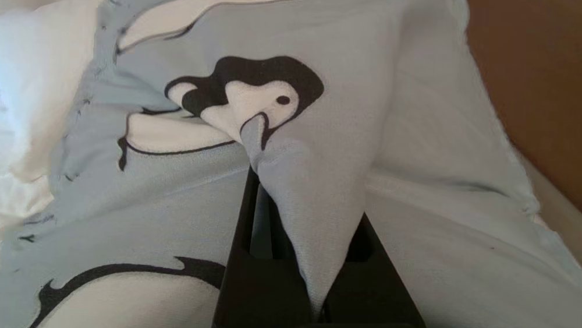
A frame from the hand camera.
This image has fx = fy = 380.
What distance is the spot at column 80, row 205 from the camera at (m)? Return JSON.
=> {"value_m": 0.142}
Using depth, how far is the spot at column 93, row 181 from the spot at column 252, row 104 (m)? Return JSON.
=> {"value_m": 0.074}
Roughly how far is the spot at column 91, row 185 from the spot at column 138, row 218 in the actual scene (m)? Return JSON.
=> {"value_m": 0.035}
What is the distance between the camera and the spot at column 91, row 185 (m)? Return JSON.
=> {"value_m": 0.145}
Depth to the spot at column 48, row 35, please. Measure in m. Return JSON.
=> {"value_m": 0.775}
